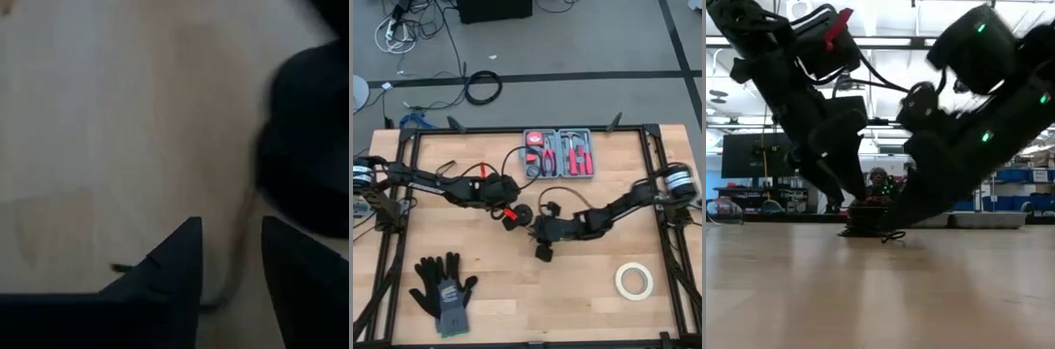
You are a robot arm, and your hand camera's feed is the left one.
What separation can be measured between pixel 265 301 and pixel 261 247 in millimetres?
18

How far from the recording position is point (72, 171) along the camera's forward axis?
0.454 ft

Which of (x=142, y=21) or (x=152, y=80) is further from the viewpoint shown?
(x=142, y=21)

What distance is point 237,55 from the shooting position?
6.67 inches

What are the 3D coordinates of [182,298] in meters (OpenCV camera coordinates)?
(0.002, 0.026, 0.065)

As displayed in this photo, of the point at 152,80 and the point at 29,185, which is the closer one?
the point at 29,185

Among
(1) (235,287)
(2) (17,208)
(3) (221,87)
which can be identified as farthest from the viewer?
(3) (221,87)

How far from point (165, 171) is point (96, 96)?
57 mm

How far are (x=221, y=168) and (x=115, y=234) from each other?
50 mm

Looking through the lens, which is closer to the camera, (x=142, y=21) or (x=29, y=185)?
(x=29, y=185)

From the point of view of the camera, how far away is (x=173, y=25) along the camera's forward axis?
0.186 meters

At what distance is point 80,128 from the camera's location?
15.0 cm

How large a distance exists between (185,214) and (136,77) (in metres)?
0.081

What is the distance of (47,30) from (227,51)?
105mm

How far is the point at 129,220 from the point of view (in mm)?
124

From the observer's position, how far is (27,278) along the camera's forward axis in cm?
11.6

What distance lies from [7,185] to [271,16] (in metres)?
0.168

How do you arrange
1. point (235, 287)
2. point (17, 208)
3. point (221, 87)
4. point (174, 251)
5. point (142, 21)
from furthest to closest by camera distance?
point (142, 21) → point (221, 87) → point (17, 208) → point (235, 287) → point (174, 251)

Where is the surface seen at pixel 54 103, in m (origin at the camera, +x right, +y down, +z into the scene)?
(-0.058, -0.034, 0.159)

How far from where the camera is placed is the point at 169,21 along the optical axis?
188 millimetres

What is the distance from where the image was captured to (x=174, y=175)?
0.133 m

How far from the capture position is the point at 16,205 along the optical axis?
13.2 centimetres

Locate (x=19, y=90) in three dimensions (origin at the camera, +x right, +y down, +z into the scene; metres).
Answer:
(-0.077, -0.042, 0.166)
